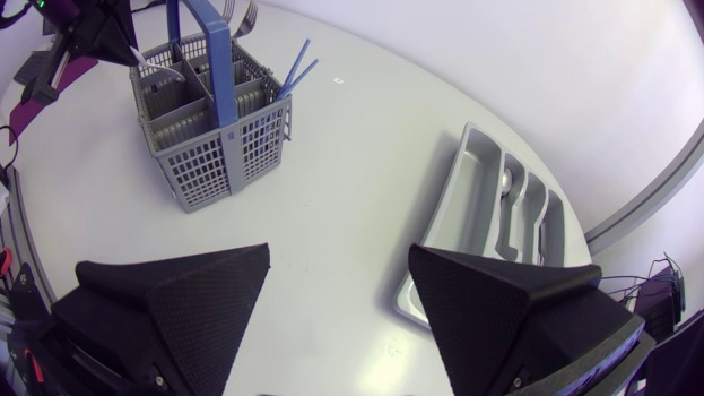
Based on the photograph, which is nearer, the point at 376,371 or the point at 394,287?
the point at 376,371

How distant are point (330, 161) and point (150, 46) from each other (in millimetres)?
572

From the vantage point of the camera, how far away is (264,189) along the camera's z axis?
0.31 metres

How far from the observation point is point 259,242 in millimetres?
277

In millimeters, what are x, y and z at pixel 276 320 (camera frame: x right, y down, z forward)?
(-77, 129, 239)

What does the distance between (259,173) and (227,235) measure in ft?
0.28

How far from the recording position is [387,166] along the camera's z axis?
390 mm

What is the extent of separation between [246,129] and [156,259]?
185 mm

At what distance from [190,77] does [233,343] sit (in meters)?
0.30

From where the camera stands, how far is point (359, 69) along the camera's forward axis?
0.53 metres

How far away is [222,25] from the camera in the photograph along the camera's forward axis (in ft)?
0.44

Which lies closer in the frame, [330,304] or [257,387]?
[257,387]

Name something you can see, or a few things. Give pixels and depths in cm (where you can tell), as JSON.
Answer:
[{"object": "basket", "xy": [206, 128]}, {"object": "spoon", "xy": [506, 179]}, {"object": "organizer", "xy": [477, 163], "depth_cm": 45.7}]

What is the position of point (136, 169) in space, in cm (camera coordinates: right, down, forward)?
(-30.4, -3.6, 26.6)

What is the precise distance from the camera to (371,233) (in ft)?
1.06

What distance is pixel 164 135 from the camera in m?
0.21

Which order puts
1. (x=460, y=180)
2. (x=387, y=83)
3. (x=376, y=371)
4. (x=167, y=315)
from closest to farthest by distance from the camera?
(x=167, y=315) → (x=376, y=371) → (x=460, y=180) → (x=387, y=83)

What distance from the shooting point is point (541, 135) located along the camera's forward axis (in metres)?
0.59
